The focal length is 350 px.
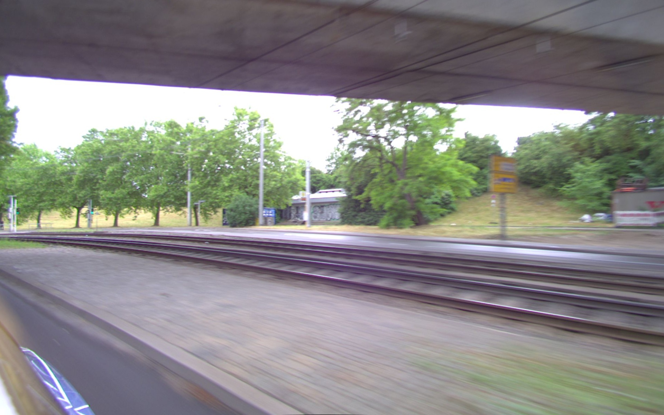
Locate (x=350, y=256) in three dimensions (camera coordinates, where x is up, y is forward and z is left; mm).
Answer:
(-1607, 11440, -789)

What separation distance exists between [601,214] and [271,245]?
3377 cm

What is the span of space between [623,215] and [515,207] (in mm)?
13660

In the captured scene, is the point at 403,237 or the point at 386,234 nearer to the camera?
the point at 403,237

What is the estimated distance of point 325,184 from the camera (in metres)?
61.0

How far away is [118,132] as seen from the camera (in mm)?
56396

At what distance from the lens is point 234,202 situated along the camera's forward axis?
122 feet

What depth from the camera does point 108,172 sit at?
4791 centimetres

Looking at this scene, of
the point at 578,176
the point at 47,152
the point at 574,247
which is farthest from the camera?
the point at 47,152

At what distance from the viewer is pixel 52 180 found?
187ft

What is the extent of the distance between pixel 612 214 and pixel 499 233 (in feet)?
50.1

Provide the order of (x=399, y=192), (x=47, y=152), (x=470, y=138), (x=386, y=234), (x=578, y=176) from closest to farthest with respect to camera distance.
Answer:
(x=386, y=234) < (x=399, y=192) < (x=578, y=176) < (x=470, y=138) < (x=47, y=152)

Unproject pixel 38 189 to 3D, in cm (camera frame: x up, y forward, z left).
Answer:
(286, 6057, 5061)

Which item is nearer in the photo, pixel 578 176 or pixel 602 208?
pixel 602 208

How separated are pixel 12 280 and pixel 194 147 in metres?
34.1

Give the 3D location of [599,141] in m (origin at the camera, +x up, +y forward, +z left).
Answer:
(7.00, 38.27, -30.26)

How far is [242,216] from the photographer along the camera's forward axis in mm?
36463

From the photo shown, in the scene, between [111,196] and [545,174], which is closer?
[545,174]

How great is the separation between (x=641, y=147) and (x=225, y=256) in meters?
39.6

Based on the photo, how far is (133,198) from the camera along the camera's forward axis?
49.6 m

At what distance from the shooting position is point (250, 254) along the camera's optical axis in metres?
12.9

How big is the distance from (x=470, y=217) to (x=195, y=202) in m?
33.2

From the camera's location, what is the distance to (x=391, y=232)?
2529 cm
